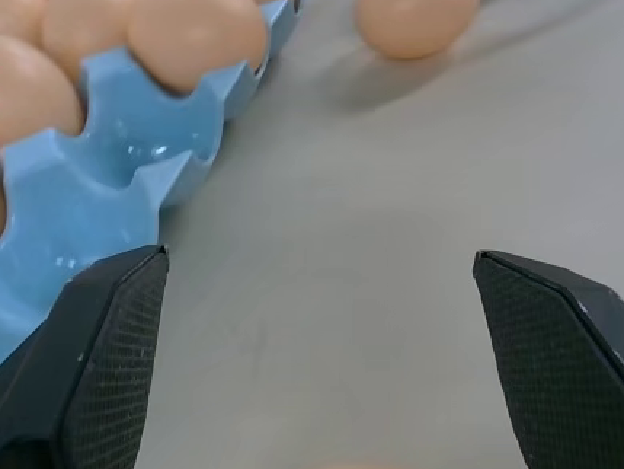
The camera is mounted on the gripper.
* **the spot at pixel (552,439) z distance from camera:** 7.9 centimetres.
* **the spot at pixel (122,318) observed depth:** 7.5 centimetres.
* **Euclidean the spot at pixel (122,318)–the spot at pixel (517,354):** 5.9 centimetres.
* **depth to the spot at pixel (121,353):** 7.4 centimetres.
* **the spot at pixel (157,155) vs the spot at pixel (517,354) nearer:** The spot at pixel (517,354).
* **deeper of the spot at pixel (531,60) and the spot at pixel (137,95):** The spot at pixel (531,60).
